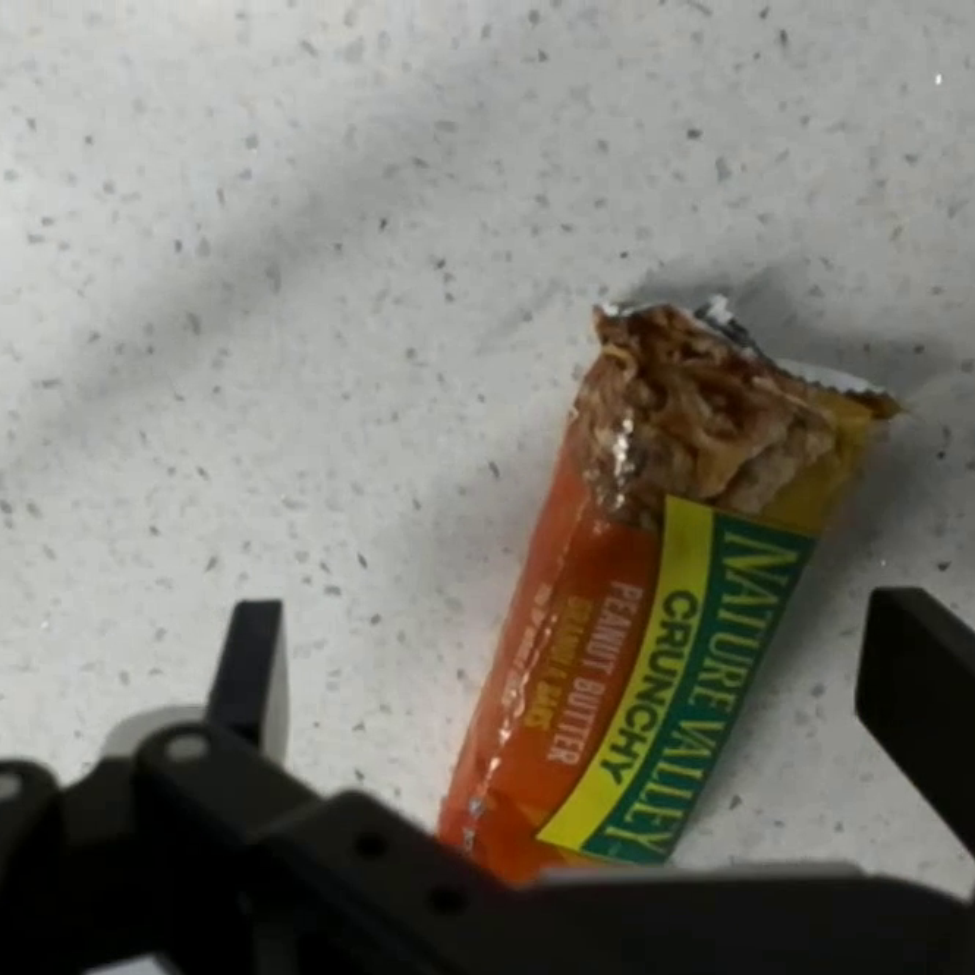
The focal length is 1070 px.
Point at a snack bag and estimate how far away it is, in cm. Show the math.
Pixel: (719, 437)
Edges: (529, 546), (758, 662)
Size in the image = sqrt((758 - 529)^2 + (662 - 546)^2) = 257 px
Real size ≈ 4.1 cm
Depth = focal length * real size / size in the image = 1070 * 4.1 / 257 = 17.1 cm
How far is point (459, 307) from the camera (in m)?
0.185
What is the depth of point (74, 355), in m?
0.192
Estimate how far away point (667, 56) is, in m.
0.170
